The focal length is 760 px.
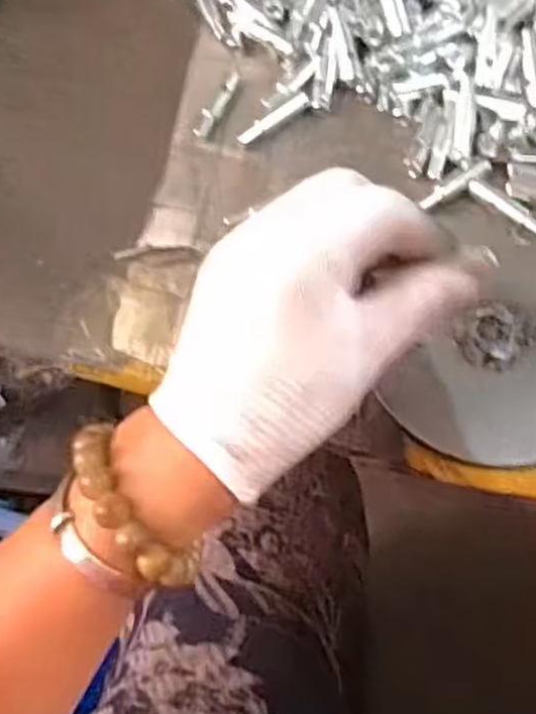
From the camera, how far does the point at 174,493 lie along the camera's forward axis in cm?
27.6

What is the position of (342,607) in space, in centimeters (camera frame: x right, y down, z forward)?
(4.5, 14.6, 47.5)

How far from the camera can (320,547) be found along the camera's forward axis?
463mm

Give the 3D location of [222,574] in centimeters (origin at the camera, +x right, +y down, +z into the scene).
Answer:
(-2.5, 11.9, 44.7)

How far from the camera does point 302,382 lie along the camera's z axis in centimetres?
27.2

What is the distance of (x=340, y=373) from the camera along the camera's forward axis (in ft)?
0.915

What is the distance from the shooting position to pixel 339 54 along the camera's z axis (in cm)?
44.6

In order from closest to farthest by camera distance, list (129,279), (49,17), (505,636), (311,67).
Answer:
1. (129,279)
2. (311,67)
3. (49,17)
4. (505,636)

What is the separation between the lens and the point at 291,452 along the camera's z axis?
281 millimetres

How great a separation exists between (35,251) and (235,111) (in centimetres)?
14.6

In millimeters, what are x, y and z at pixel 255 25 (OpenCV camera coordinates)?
(-8, -211, 461)

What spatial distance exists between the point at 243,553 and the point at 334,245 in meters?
0.238

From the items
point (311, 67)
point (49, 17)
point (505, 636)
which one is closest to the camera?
point (311, 67)

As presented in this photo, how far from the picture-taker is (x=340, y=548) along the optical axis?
1.549ft

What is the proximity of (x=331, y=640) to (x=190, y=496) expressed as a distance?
9.02 inches

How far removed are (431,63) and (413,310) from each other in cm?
20.9

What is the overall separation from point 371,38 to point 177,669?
1.234 ft

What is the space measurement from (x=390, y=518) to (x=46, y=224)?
49.8 centimetres

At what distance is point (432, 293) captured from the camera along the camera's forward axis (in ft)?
0.973

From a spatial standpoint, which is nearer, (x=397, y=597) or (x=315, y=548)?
(x=315, y=548)

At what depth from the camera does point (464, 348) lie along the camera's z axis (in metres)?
0.374

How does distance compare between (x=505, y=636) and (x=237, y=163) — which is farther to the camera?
(x=505, y=636)

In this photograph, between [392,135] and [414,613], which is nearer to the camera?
[392,135]
